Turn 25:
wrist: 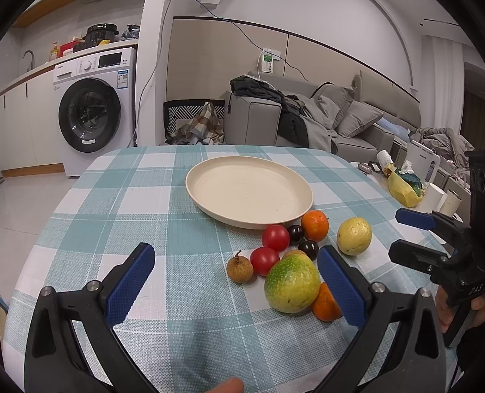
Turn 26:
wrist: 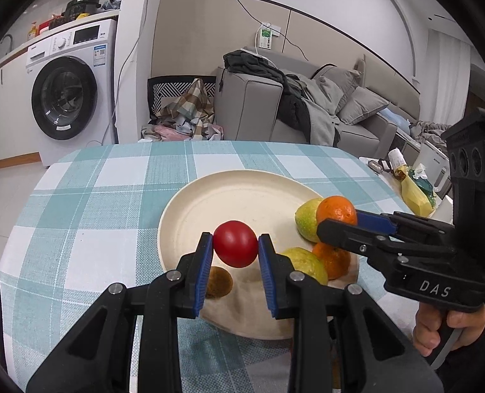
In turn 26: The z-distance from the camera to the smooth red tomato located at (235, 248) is 11.3 centimetres.
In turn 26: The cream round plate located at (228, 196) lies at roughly 23.1 centimetres from the camera.
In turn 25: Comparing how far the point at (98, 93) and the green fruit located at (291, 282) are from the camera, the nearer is the green fruit located at (291, 282).
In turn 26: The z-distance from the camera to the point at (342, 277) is 16.0 centimetres.
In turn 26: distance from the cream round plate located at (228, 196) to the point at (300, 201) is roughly 9.1 centimetres
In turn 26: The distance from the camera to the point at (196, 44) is 107.7 centimetres.
